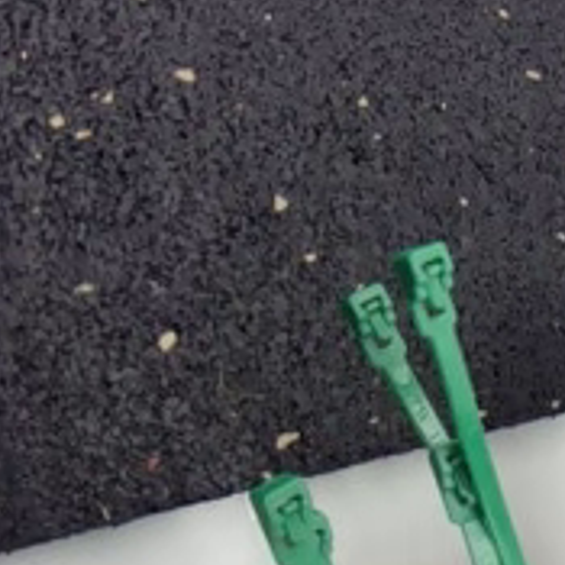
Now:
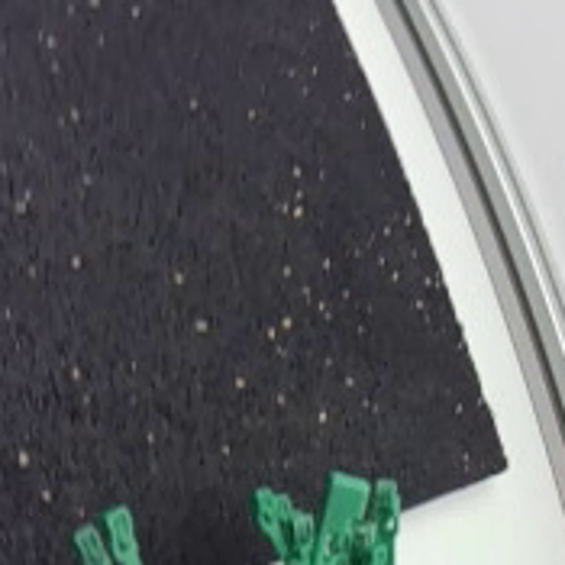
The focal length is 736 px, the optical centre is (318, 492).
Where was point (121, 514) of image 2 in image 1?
[435, 255]
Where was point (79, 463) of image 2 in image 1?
[361, 219]
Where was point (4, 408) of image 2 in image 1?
[257, 134]
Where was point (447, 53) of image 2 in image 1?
out of view
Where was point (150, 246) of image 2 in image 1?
out of view
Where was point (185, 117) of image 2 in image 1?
out of view
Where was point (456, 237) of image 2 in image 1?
out of view
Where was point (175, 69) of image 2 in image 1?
out of view
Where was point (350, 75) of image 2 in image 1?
out of view
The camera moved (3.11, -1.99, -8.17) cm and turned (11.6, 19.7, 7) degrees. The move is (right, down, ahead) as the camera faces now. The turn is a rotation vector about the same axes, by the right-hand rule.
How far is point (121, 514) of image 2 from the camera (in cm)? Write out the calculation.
Match in image 1: (435, 255)
Lens distortion: too large to triangulate
Estimated depth ≈ 20.0 cm
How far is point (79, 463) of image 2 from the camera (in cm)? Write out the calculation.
Match in image 1: (361, 219)
Lens distortion: too large to triangulate
Estimated depth ≈ 27.0 cm
